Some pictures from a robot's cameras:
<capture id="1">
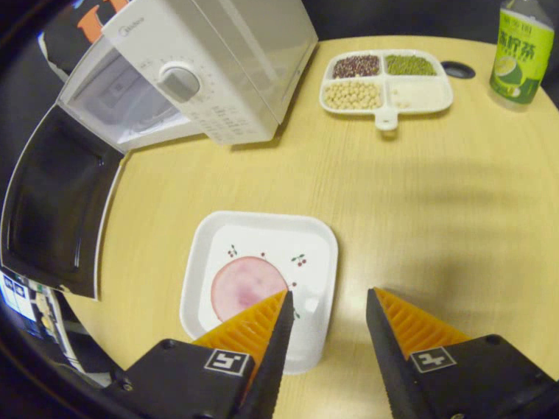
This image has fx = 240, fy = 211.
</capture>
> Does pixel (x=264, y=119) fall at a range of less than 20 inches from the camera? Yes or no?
yes
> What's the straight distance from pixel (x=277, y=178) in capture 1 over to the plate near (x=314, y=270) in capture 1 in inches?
4.7 inches
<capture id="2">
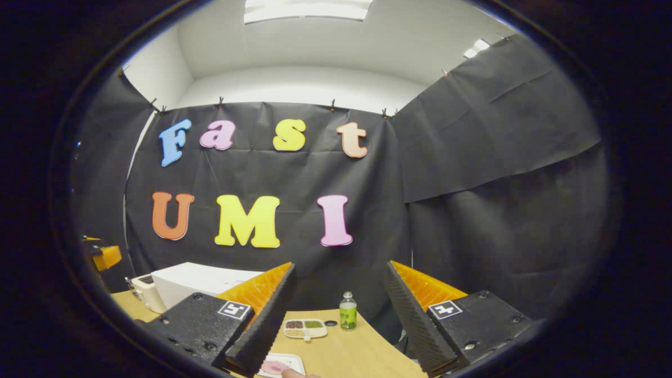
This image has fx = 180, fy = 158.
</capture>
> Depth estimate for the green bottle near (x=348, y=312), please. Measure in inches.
19.9 inches
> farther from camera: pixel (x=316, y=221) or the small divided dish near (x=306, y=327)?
pixel (x=316, y=221)
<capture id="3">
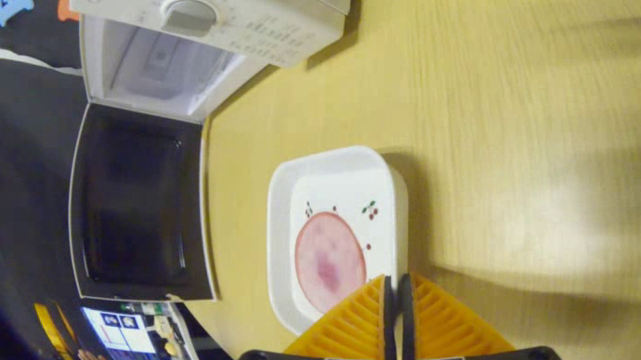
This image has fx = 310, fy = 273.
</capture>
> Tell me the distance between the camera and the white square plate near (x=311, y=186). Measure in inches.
9.2 inches
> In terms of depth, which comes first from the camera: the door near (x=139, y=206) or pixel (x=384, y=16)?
pixel (x=384, y=16)
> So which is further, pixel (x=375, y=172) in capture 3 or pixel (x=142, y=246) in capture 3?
pixel (x=142, y=246) in capture 3
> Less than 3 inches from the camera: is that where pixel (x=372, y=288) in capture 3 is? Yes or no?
no
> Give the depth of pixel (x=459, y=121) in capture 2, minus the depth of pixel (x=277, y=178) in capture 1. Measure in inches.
16.2 inches
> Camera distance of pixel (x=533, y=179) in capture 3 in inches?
4.6 inches
